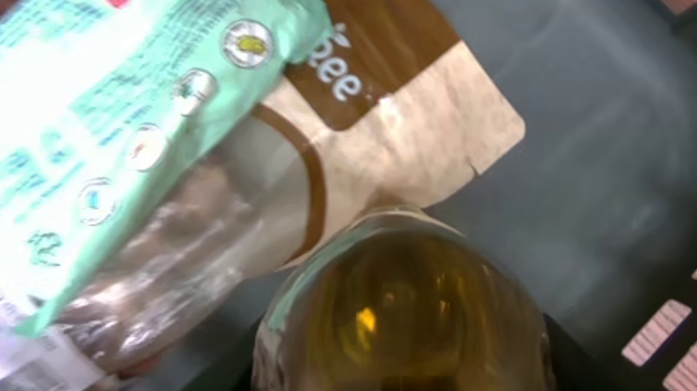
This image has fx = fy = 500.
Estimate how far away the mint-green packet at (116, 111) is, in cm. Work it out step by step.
Physical span ≈ 6.3 cm
Opposite edges: (12, 11), (182, 174)
Span in the image = sqrt((182 - 12)^2 + (174 - 11)^2) = 236 px
Distance from the camera = focal length * physical span / span in the image = 500 * 6.3 / 236 = 13.3 cm
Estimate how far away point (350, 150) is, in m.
0.16
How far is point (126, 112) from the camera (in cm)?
13.0
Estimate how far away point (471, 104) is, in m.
0.19
